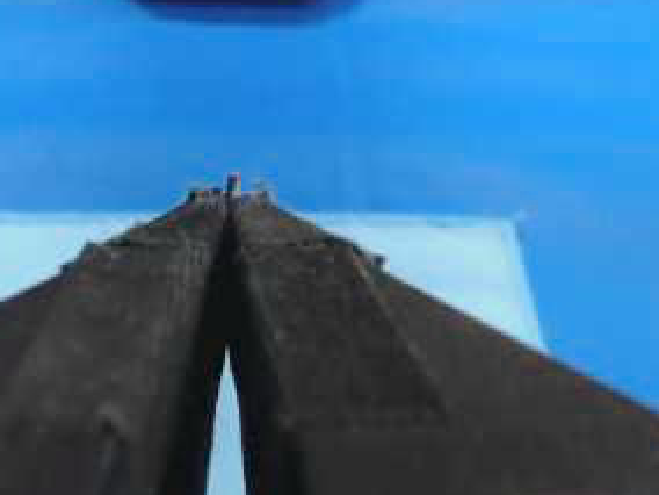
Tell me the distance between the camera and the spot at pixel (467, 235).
58.5 centimetres
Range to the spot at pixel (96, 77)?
66.8 centimetres
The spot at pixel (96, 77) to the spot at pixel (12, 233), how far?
12.4 centimetres
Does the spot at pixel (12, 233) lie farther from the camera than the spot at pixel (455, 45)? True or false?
false
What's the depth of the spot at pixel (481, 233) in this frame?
58.7 centimetres
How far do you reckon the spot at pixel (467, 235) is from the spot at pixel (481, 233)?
0.6 centimetres
